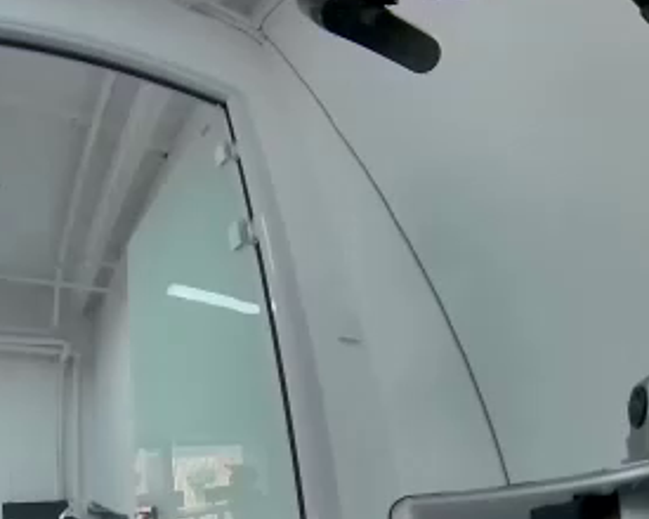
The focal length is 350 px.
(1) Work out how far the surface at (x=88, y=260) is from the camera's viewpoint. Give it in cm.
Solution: about 294 centimeters
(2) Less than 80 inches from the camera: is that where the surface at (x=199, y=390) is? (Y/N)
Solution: Y
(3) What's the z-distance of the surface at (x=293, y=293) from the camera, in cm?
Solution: about 91 centimeters
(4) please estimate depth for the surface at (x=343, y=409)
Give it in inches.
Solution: about 32 inches
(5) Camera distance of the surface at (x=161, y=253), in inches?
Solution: about 55 inches
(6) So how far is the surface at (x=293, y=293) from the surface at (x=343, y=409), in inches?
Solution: about 12 inches
